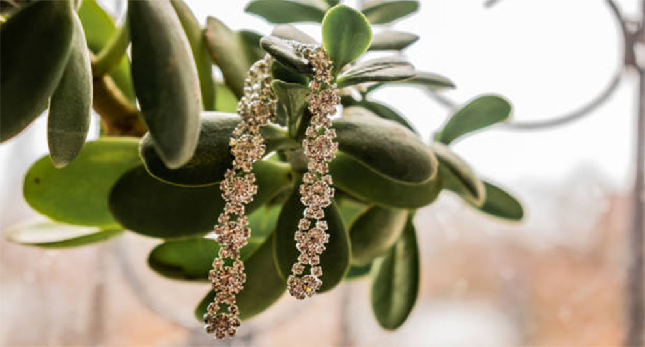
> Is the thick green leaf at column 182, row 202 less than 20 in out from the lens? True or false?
True.
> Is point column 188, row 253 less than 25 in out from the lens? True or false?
True.
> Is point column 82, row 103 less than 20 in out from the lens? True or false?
True.
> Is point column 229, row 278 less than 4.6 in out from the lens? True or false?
False.
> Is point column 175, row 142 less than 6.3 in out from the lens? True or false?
False.
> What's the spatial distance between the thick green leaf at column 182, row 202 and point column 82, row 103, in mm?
46
